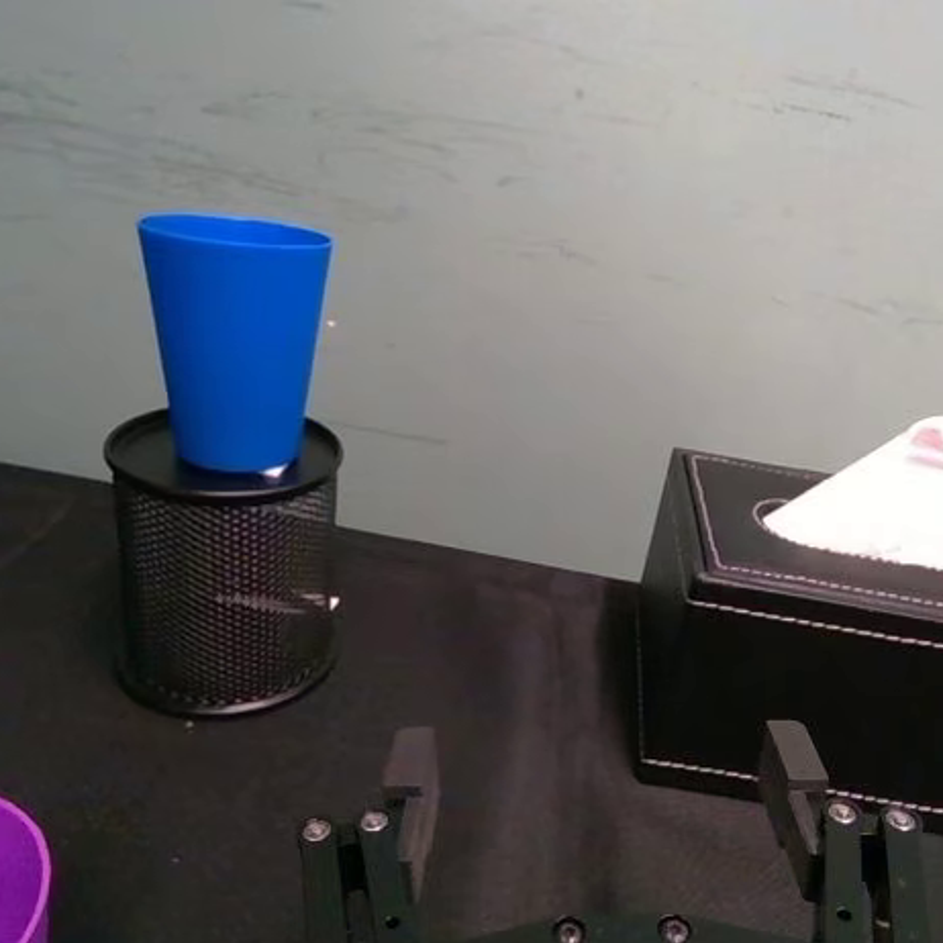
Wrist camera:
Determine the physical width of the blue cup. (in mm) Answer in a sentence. Edge to edge, the blue cup spans 50 mm.
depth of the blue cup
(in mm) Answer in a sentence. Relative to the camera, the blue cup sits at a depth of 252 mm.
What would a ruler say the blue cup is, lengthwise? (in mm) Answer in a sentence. Tip to tip, the blue cup measures about 94 mm.
